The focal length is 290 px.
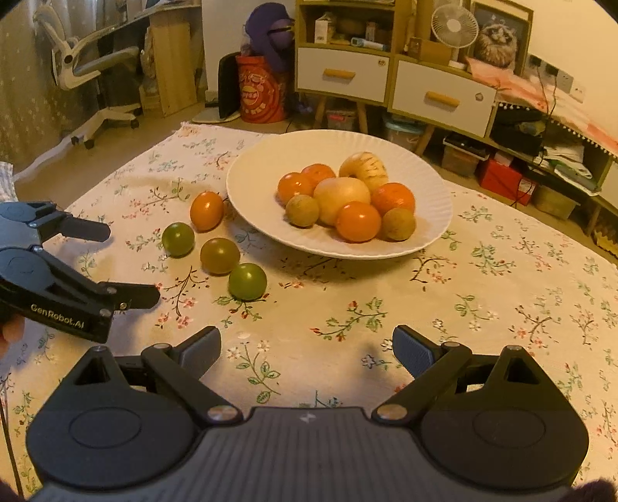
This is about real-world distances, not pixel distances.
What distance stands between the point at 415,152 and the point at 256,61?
789mm

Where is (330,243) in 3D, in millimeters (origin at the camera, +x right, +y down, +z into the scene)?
(17, -14, 208)

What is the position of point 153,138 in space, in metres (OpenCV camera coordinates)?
(-0.781, -0.635, 1.218)

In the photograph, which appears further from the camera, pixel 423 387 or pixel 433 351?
pixel 433 351

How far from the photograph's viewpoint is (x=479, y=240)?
250mm

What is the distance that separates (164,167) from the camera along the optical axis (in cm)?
33.1

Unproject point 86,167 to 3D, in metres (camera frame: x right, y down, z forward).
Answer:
(-1.104, -0.480, 1.070)

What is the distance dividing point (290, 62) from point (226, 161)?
3.335 ft

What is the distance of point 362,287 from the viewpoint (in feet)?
0.71

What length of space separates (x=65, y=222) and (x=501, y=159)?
3.934 feet

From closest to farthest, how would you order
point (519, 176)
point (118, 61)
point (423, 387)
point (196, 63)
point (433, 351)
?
point (423, 387)
point (433, 351)
point (519, 176)
point (118, 61)
point (196, 63)

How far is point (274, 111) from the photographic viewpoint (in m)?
1.22

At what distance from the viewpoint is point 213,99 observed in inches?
58.59

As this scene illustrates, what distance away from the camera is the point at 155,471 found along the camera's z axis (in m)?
0.03

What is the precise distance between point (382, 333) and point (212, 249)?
14.0cm

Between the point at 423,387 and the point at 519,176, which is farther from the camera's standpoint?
the point at 519,176

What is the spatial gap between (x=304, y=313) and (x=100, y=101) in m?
1.98

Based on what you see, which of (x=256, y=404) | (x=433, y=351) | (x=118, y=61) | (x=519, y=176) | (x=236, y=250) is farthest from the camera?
(x=118, y=61)

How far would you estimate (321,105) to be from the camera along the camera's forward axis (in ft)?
3.45

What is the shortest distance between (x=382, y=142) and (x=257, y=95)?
1090 millimetres

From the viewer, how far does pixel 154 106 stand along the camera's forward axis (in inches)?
55.27

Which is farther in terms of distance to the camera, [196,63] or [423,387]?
[196,63]

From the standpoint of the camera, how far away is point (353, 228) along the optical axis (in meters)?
0.21
